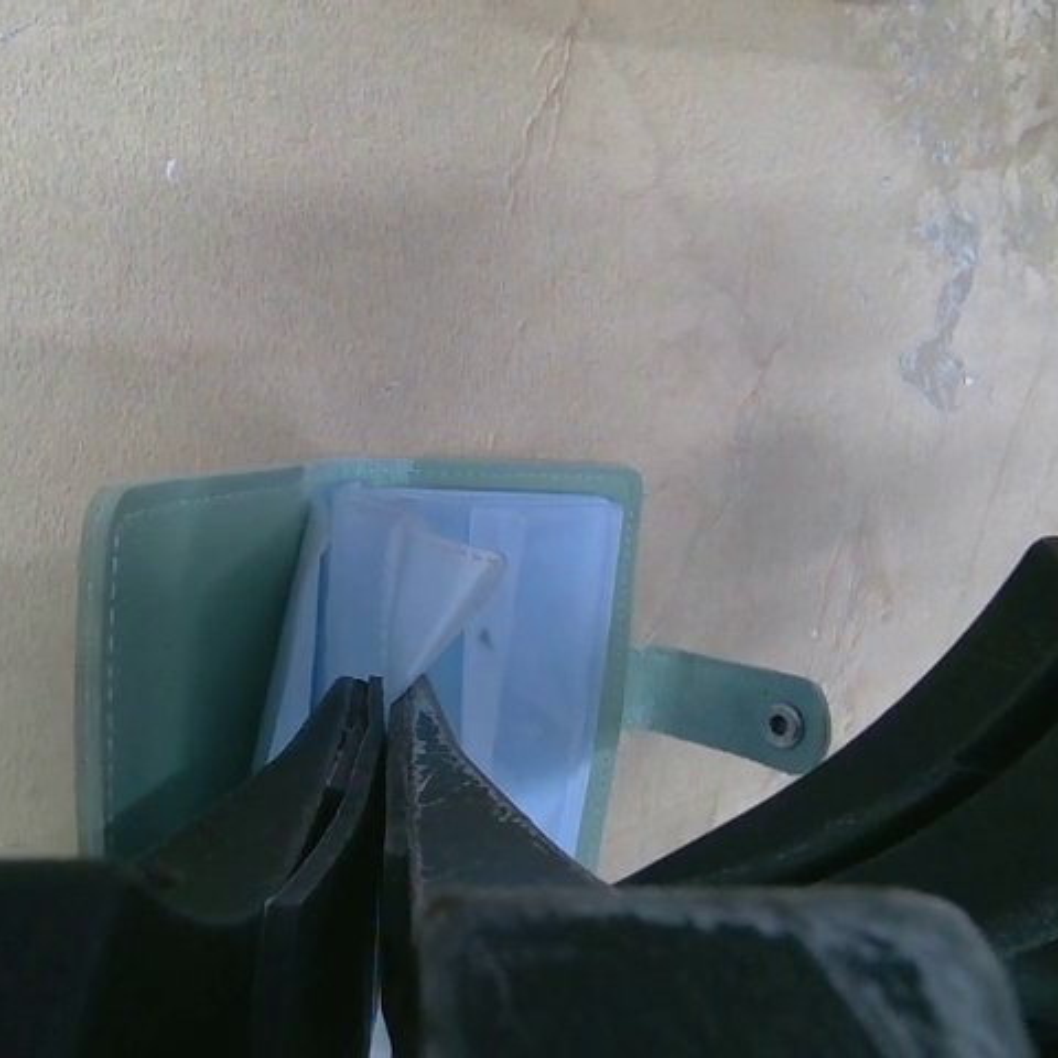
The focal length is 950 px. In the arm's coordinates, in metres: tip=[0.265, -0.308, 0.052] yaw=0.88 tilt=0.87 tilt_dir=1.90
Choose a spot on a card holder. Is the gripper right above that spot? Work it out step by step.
Card holder: at (177, 640)
Going straight down, the gripper lands at: (300, 653)
Error right in the image ≈ -0.022 m
Error up in the image ≈ 0.004 m
Image right, in the arm's axes = (cos(yaw), sin(yaw)) = (cos(0.88), sin(0.88)) = (0.637, 0.771)
Image up, in the arm's axes = (-sin(yaw), cos(yaw)) = (-0.771, 0.637)
Move = error right × image right + error up × image up = -0.022 × (0.637, 0.771) + 0.004 × (-0.771, 0.637) = (-0.017, -0.014) m
Target = tip + move = (0.265, -0.308) + (-0.017, -0.014) = (0.248, -0.322) m
Length of the move = √((-0.017)² + (-0.014)²) = 0.022 m
Lined up (within 0.02 m)? 0.022 ≥ 0.02, so no
